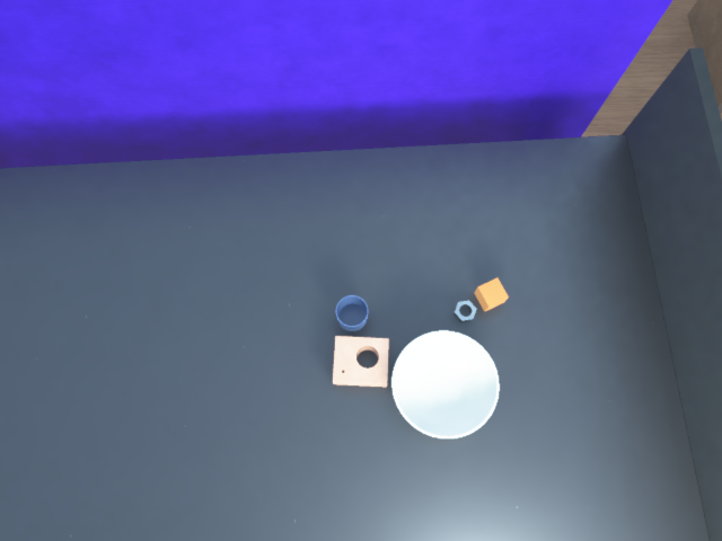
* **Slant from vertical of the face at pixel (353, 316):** 90°
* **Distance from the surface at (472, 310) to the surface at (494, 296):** 4.3 centimetres
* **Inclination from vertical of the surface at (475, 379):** 46°
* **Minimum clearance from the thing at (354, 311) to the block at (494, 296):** 18.4 centimetres
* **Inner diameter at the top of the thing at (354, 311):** 4.9 centimetres
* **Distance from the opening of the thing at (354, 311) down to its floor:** 4.3 centimetres
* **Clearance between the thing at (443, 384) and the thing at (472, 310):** 4.4 centimetres
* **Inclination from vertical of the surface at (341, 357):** 90°
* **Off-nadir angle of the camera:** 17°
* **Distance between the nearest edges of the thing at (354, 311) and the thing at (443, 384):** 7.8 centimetres
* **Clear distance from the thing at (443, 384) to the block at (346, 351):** 1.2 centimetres
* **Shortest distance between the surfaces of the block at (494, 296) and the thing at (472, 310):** 1.4 centimetres
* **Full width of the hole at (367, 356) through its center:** 3.6 centimetres
